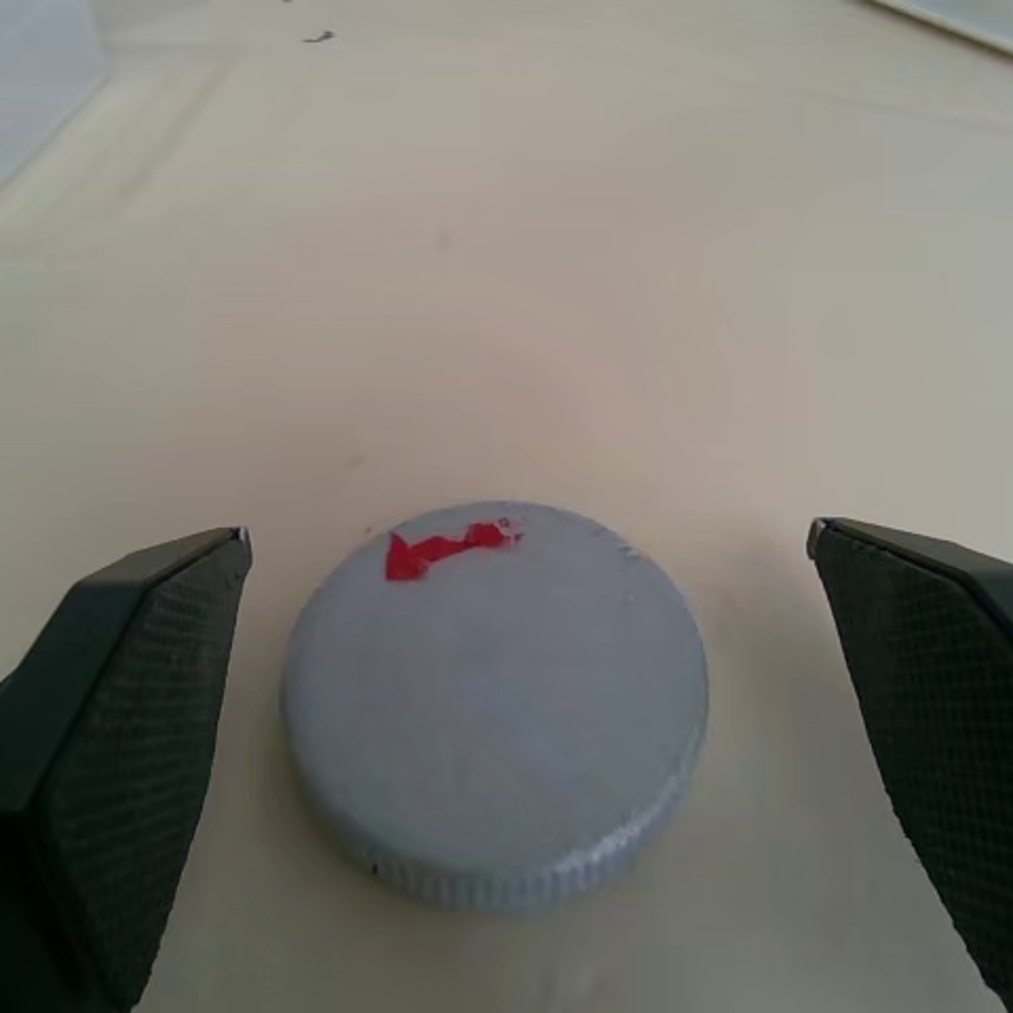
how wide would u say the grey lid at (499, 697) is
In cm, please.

4.6

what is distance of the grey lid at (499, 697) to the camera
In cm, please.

8.9

